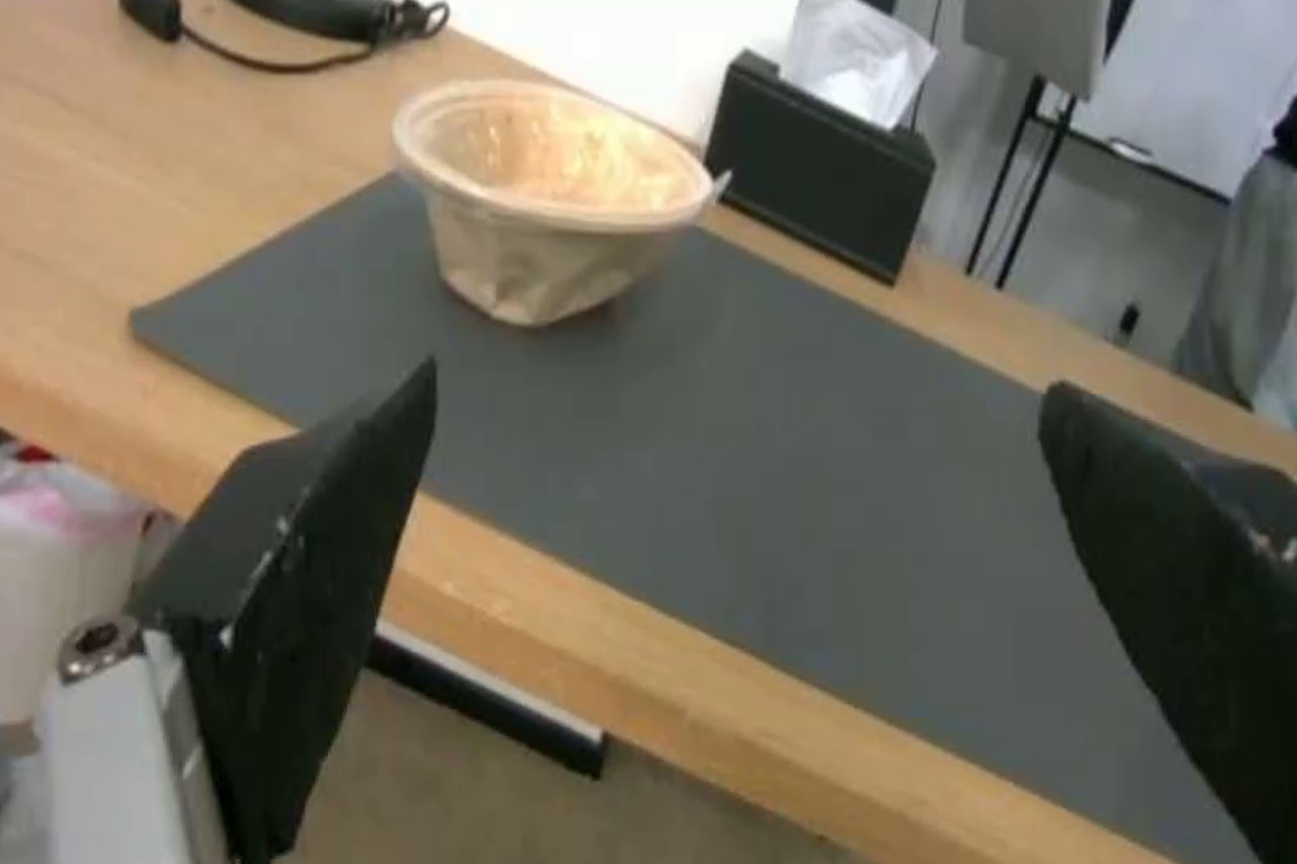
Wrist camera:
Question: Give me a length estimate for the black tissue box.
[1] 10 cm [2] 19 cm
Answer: 2

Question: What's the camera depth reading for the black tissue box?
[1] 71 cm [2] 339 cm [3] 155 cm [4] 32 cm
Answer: 1

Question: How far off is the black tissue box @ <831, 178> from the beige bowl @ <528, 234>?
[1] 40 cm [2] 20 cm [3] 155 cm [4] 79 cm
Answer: 1

